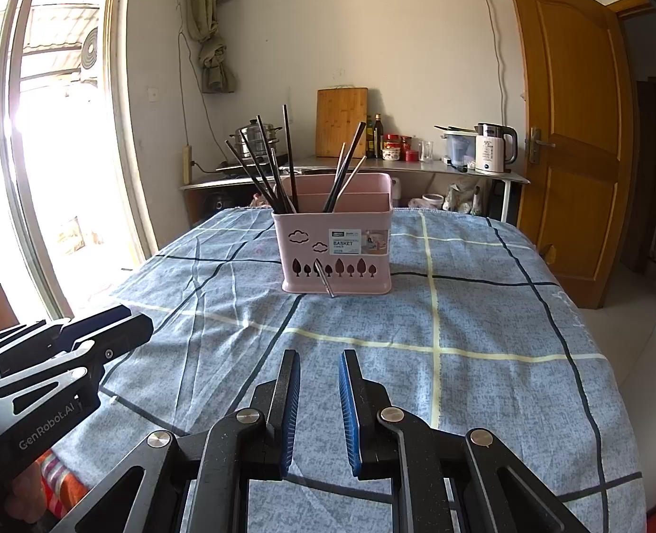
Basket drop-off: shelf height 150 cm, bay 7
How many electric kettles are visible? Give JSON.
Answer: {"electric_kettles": 1}
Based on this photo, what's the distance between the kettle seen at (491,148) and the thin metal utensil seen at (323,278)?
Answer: 45.1 inches.
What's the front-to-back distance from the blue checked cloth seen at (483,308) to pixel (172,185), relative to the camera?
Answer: 45.2 inches.
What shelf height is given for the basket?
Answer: 150 cm
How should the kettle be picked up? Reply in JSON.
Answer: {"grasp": "handle", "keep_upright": true, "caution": "may contain hot water"}
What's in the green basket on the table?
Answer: The basket is pink; it holds thin sticks.
